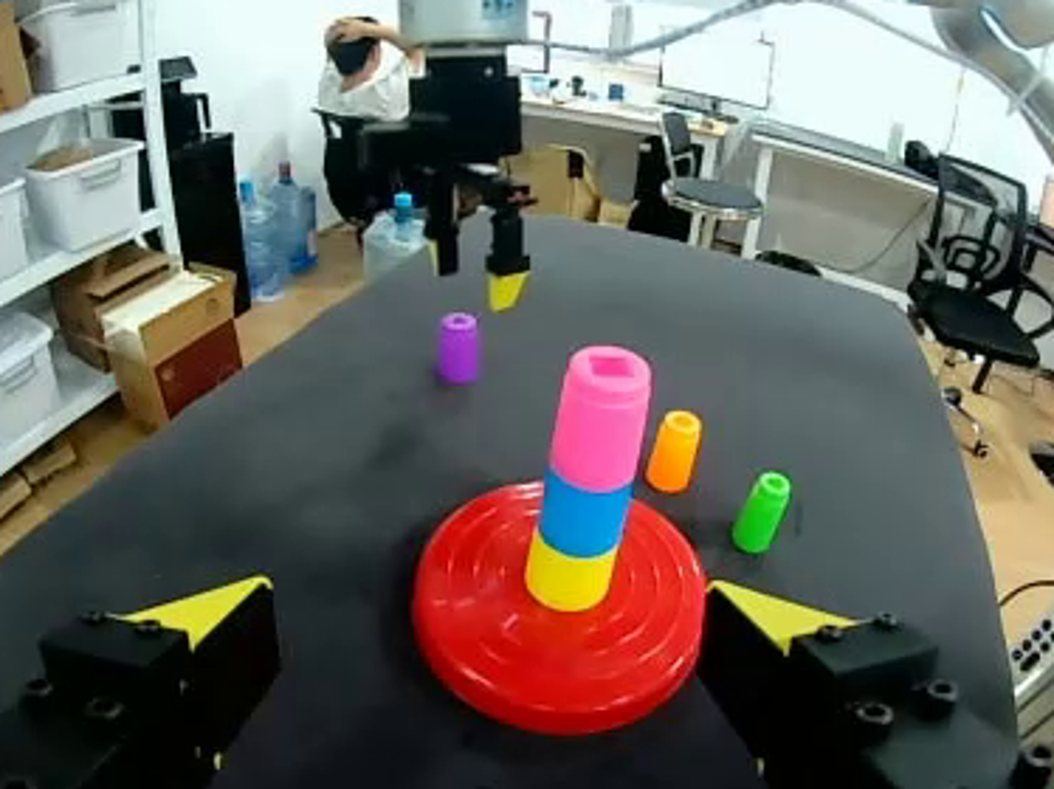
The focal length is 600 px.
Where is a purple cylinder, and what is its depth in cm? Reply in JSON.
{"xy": [457, 336], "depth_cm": 51.2}
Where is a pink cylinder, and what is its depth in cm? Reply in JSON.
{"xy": [601, 418], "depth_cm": 24.6}
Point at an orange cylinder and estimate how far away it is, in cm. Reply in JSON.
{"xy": [677, 440], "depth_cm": 40.5}
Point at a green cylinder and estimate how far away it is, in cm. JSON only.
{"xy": [765, 505], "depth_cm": 35.1}
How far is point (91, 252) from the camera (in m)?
1.32
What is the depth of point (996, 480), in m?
1.61
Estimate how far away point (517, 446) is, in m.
0.46
